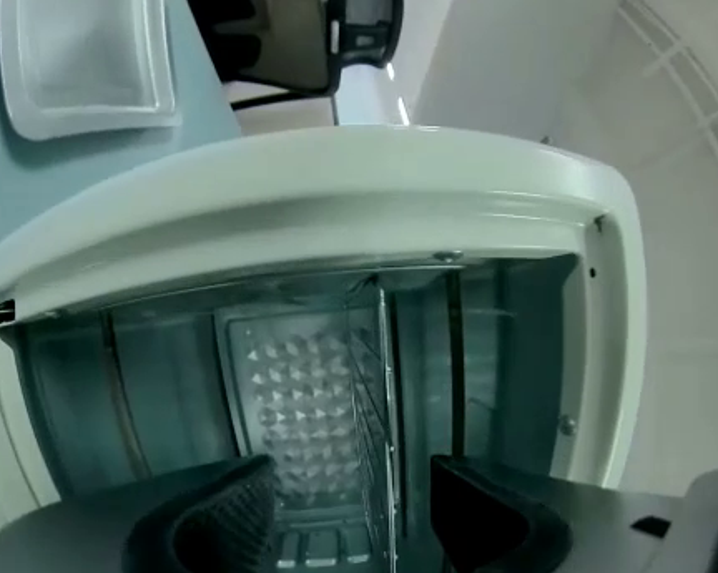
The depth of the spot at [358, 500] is 27.4 centimetres.
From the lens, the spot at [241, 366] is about 28.0 centimetres away.
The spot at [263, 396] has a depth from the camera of 28.0 centimetres.
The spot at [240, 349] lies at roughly 28.1 centimetres from the camera.
